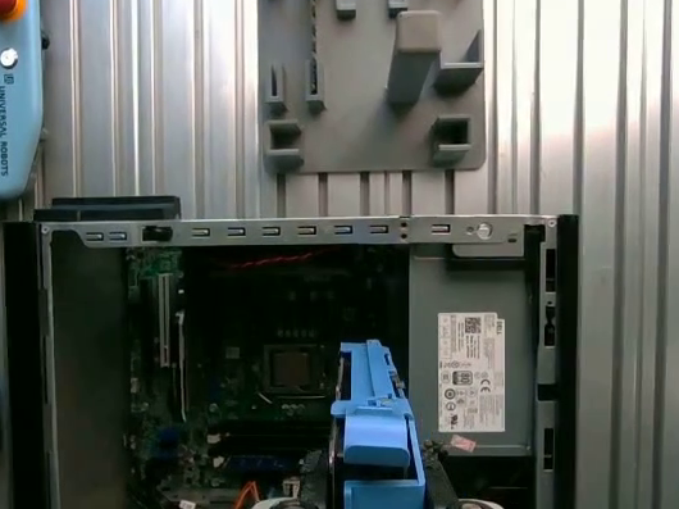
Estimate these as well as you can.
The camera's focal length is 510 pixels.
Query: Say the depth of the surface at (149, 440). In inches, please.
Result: 18.6
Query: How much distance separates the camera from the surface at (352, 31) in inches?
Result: 18.4
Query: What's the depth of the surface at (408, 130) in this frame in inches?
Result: 18.5
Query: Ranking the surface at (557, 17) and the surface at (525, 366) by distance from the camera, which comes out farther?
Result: surface at (557, 17)
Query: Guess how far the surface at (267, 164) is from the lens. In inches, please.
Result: 18.9
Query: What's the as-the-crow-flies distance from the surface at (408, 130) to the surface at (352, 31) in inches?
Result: 4.0
